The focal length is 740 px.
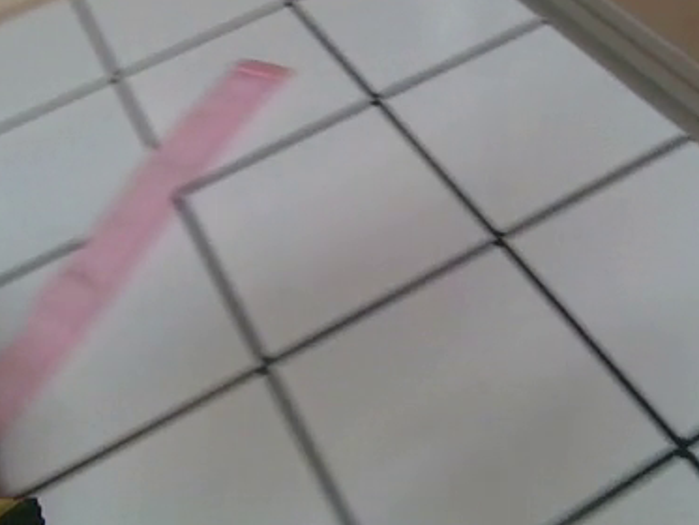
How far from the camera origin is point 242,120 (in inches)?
13.78

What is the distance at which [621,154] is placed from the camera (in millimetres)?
299

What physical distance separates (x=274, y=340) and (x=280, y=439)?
3.9cm

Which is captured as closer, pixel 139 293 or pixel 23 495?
pixel 23 495

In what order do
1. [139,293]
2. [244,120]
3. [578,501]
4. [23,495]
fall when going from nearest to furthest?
[578,501] → [23,495] → [139,293] → [244,120]

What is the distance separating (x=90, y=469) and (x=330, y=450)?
0.271 feet

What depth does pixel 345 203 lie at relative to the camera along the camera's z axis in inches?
12.12

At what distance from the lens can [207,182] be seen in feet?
1.08

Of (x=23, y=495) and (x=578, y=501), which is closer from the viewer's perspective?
(x=578, y=501)

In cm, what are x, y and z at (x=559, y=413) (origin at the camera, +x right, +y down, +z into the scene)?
(6.8, 4.9, 23.6)

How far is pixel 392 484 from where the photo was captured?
0.23 metres

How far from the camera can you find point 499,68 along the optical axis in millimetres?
343

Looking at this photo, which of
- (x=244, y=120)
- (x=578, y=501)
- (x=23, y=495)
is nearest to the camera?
(x=578, y=501)

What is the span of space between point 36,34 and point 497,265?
30.3 cm

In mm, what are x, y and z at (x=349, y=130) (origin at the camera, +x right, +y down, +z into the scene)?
(0, -59, 335)

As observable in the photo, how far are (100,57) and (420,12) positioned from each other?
0.564ft

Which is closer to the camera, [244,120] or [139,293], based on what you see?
[139,293]

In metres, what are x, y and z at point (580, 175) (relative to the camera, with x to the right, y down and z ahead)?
(0.094, -0.035, 0.296)

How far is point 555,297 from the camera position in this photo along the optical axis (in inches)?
10.37

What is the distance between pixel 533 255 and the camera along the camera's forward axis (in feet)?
0.91

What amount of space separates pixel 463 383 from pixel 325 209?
99mm

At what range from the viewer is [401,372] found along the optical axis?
0.26m
